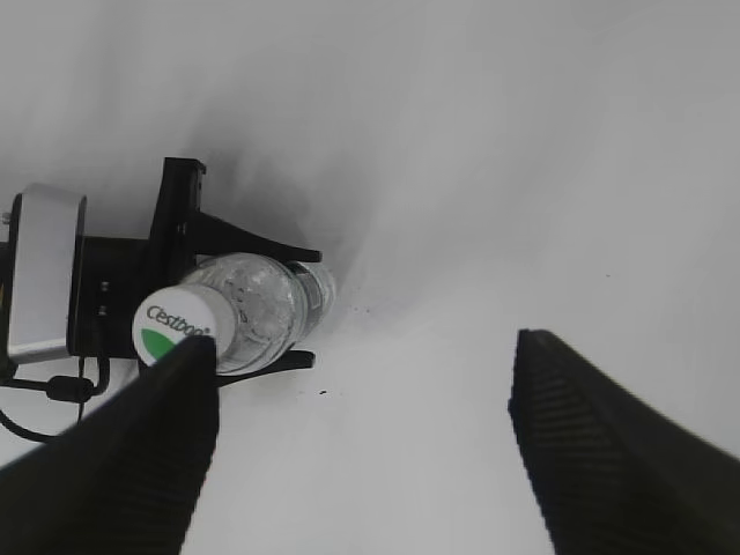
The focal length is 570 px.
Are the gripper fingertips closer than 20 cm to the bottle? Yes.
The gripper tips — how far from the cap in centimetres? 10.6 cm.
